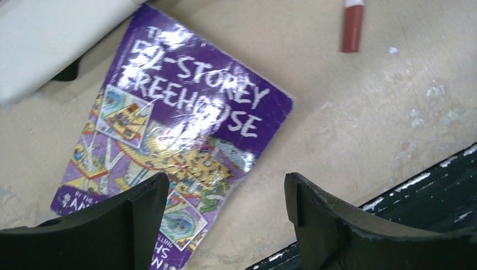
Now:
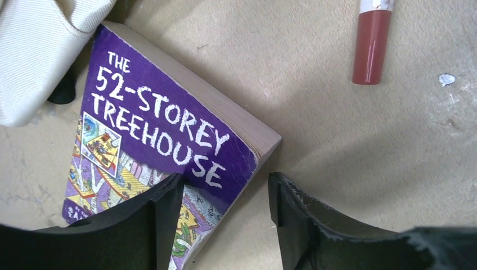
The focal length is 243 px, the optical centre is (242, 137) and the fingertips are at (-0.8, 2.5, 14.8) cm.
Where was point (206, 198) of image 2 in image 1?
[241, 148]
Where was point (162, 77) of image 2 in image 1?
[208, 47]
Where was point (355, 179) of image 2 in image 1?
[344, 121]
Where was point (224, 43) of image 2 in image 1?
[248, 24]
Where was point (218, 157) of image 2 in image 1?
[256, 110]
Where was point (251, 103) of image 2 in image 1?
[268, 71]
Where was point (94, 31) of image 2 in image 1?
[140, 5]
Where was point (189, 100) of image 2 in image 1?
[233, 65]
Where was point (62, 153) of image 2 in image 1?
[45, 140]
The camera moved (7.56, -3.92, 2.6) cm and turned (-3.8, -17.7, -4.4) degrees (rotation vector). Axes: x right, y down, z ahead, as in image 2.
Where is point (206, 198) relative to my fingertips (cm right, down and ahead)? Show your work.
In image 1: (241, 148)
Lens distortion: small
With the camera's turn undone = (241, 148) rotated by (3.8, 17.7, 4.4) degrees = (318, 135)
Shift in x = 318 - 206 = 112 px
Pixels from centre = 318 - 242 = 76 px
Depth = (focal length * move right - pixels from centre * move ahead) / shift = (243 * 7.56 - 76 * 2.6) / 112 = (1837.08 - 197.6) / 112 = 1639.48 / 112 = 14.6 cm
Right of the camera = (x - centre x) * depth / focal length = (206 - 242) * 14.6 / 243 = -2.2 cm
Down from the camera = (y - centre y) * depth / focal length = (198 - 137) * 14.6 / 243 = 3.7 cm
Offset = (right, down, depth) - fingertips = (-2.2, 3.7, 14.6) - (-0.8, 2.5, 14.8) = (-1.4, 1.2, -0.2) cm
Is that point where the fingertips would close? yes
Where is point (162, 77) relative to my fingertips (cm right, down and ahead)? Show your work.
In image 1: (208, 47)
Lens distortion: small
With the camera's turn undone = (208, 47) rotated by (3.8, 17.7, 4.4) degrees = (292, 28)
Shift in x = 292 - 162 = 130 px
Pixels from centre = 292 - 242 = 50 px
Depth = (focal length * move right - pixels from centre * move ahead) / shift = (243 * 7.56 - 50 * 2.6) / 130 = (1837.08 - 130) / 130 = 1707.08 / 130 = 13.1 cm
Right of the camera = (x - centre x) * depth / focal length = (162 - 242) * 13.1 / 243 = -4.3 cm
Down from the camera = (y - centre y) * depth / focal length = (77 - 137) * 13.1 / 243 = -3.2 cm
Offset = (right, down, depth) - fingertips = (-4.3, -3.2, 13.1) - (-0.8, 2.5, 14.8) = (-3.5, -5.7, -1.7) cm
Is that point where the fingertips would close? no
